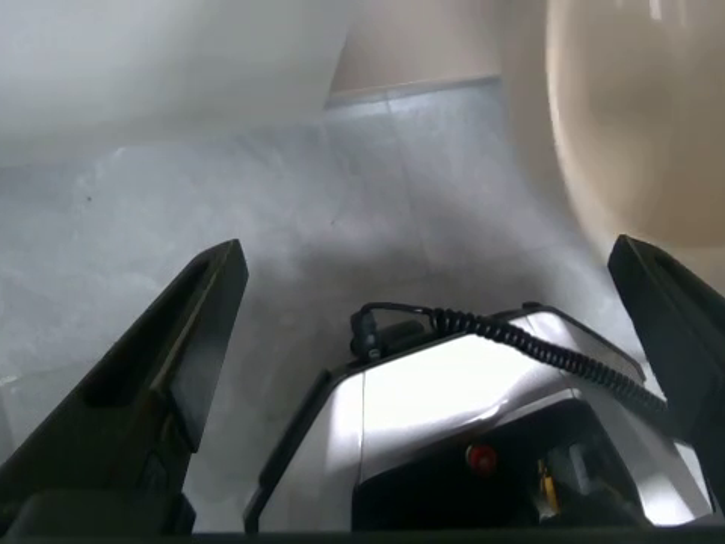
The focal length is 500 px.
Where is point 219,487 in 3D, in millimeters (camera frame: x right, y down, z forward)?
(-183, 276, 633)

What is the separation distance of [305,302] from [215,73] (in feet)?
1.070

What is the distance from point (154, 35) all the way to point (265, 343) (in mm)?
400

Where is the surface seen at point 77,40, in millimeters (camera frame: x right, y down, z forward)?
(-186, -152, 331)

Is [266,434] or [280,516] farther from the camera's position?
[266,434]

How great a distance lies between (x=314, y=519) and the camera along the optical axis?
432 mm

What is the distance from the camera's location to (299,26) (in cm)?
37.6

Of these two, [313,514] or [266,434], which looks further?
[266,434]

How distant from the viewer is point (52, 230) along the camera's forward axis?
0.606 meters

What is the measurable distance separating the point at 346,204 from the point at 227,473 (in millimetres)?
387

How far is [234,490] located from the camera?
636 millimetres

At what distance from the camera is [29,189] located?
0.602 m

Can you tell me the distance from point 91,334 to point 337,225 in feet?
1.091

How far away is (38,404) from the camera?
596 mm

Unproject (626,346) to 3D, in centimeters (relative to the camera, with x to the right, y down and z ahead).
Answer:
(42.6, 12.1, 76.0)

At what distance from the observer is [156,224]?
63.1 cm

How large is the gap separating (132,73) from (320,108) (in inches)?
8.36

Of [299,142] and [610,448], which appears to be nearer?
[610,448]

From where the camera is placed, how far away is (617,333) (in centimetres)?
76.0

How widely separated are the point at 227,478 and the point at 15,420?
0.253 metres

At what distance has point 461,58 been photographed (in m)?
0.582
